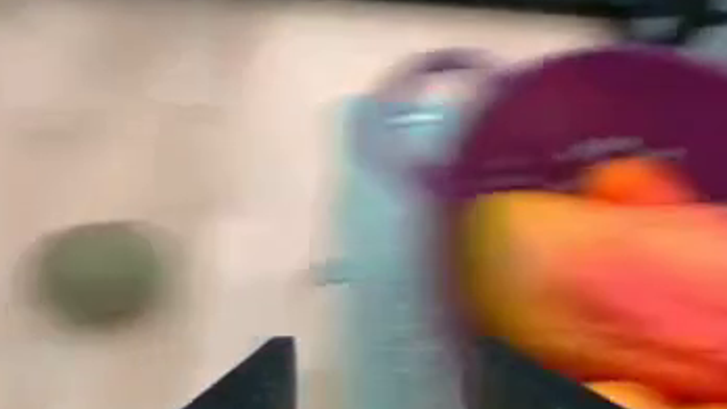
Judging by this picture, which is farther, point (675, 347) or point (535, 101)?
point (535, 101)

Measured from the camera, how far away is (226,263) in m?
0.40

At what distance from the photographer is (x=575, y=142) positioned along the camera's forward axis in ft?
0.77

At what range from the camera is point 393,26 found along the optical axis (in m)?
0.54

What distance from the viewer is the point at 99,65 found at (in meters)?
0.47

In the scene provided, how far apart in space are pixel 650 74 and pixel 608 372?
99 mm

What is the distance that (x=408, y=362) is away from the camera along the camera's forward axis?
0.39m

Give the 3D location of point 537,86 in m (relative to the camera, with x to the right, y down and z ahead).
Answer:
(0.053, -0.036, 0.212)

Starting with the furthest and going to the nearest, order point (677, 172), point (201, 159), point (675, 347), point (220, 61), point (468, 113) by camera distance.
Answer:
point (220, 61) > point (201, 159) > point (677, 172) > point (468, 113) > point (675, 347)

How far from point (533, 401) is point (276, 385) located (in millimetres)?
31

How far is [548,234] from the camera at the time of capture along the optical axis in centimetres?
19.1

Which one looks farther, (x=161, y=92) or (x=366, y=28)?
(x=366, y=28)

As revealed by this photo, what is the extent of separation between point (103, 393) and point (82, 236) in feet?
0.28

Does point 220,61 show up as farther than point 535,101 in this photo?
Yes

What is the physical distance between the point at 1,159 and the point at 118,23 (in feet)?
0.47

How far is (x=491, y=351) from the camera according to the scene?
0.321 feet

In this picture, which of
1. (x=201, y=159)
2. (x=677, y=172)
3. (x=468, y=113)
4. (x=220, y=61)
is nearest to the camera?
(x=468, y=113)

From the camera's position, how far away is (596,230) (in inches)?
7.57

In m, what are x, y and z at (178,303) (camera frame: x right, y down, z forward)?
(-0.109, 0.058, 0.385)

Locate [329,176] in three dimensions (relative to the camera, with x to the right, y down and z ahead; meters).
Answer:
(-0.024, -0.018, 0.451)

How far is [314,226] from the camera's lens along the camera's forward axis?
42.8cm

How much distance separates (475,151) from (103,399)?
0.25m

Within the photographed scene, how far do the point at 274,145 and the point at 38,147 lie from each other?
156mm
